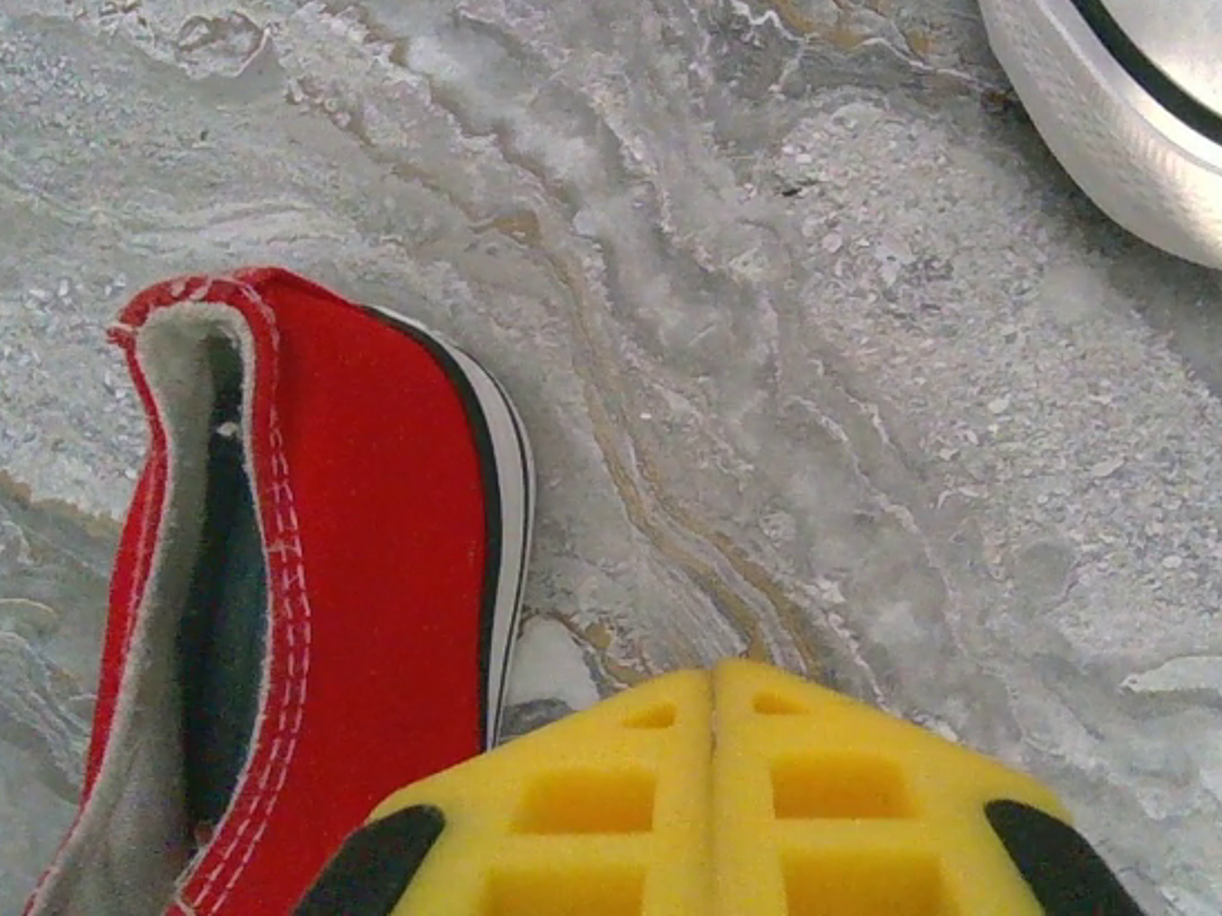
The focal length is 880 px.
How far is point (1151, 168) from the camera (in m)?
0.14
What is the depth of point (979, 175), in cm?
17.6
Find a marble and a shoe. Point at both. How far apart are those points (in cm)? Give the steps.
Marble: at (657, 117), depth ≈ 18.5 cm
Shoe: at (320, 575), depth ≈ 12.3 cm
Gap in the image plane ≈ 9.5 cm
Depth gap = 18.5 - 12.3 = 6.2 cm
Straight-line distance = sqrt(gap in the image plane^2 + depth gap^2) = sqrt(9.5^2 + 6.2^2) = 11.3 cm
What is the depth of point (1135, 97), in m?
0.14
